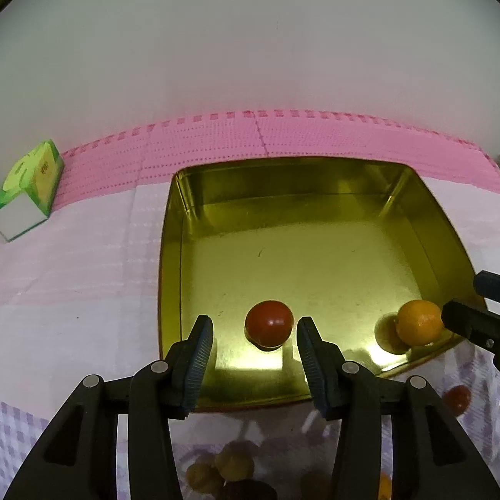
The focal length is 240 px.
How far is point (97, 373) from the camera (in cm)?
14.1
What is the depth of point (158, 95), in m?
0.275
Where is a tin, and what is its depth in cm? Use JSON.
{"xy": [171, 246], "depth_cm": 15.8}
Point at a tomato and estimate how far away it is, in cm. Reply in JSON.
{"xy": [268, 322], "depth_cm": 14.0}
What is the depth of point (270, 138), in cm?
28.5
